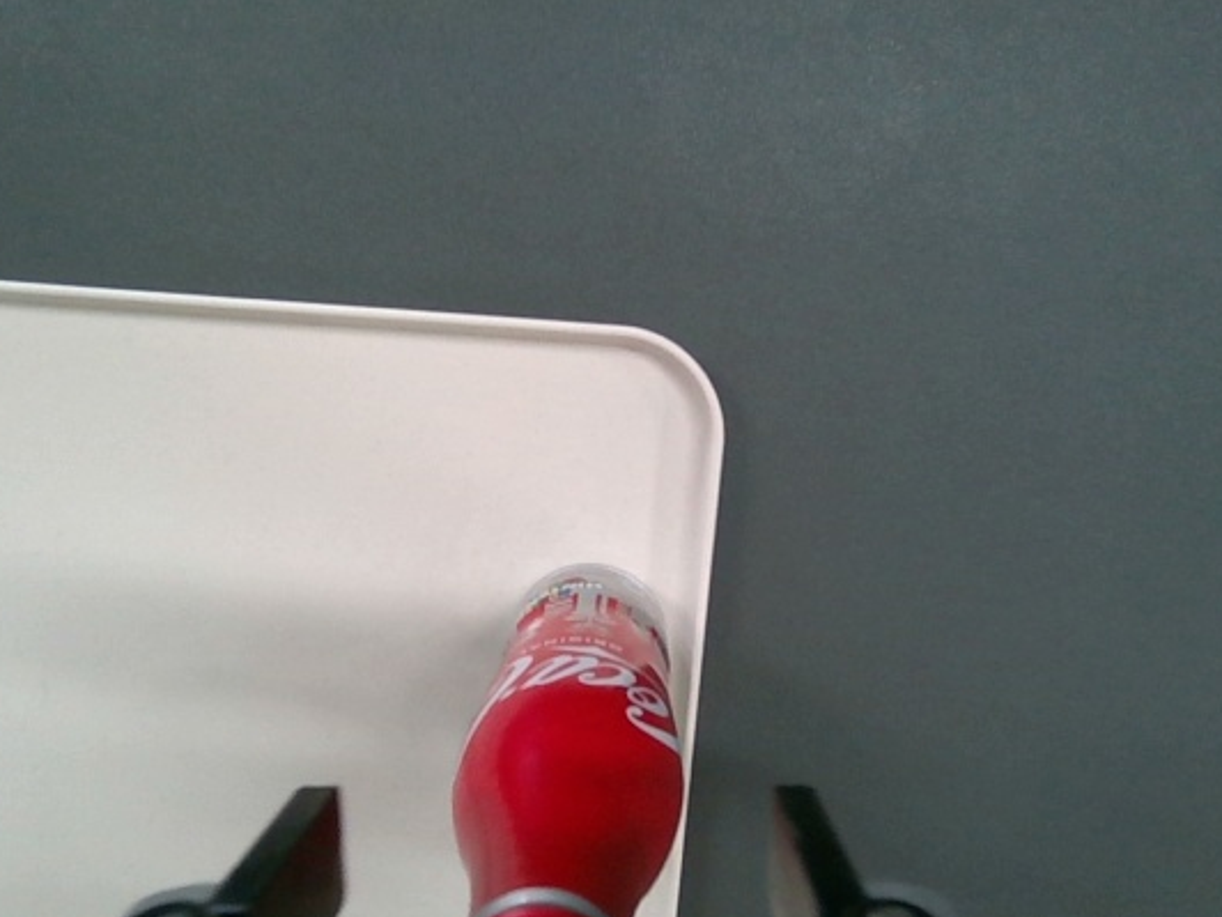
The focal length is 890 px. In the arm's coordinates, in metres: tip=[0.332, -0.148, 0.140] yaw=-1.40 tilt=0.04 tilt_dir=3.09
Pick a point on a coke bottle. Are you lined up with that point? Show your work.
Coke bottle: at (568, 791)
Spot straight below the gripper: (545, 815)
Error right in the picture ~ 0.004 m
Error up in the picture ~ 0.001 m
Picture right, in the arm's axes = (cos(yaw), sin(yaw)) = (cos(-1.40), sin(-1.40)) = (0.170, -0.985)
Picture up, in the arm's axes = (-sin(yaw), cos(yaw)) = (0.985, 0.170)
Move = error right * picture right + error up * picture up = 0.004 * (0.170, -0.985) + 0.001 * (0.985, 0.170) = (0.002, -0.004) m
New position = tip + move = (0.332, -0.148) + (0.002, -0.004) = (0.334, -0.152) m
Distance to move = sqrt(0.002**2 + (-0.004)**2) = 0.004 m
Lined up (within 0.02 m)? 0.004 < 0.02, so yes
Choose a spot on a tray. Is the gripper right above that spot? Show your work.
Tray: at (200, 555)
Spot straight below the gripper: (545, 815)
Error right in the picture ~ -0.124 m
Error up in the picture ~ 0.017 m
Picture right, in the arm's axes = (cos(yaw), sin(yaw)) = (cos(-1.40), sin(-1.40)) = (0.170, -0.985)
Picture up, in the arm's axes = (-sin(yaw), cos(yaw)) = (0.985, 0.170)
Move = error right * picture right + error up * picture up = -0.124 * (0.170, -0.985) + 0.017 * (0.985, 0.170) = (-0.004, 0.125) m
New position = tip + move = (0.332, -0.148) + (-0.004, 0.125) = (0.328, -0.023) m
Distance to move = sqrt((-0.004)**2 + 0.125**2) = 0.125 m
Lined up (within 0.02 m)? 0.125 >= 0.02, so no
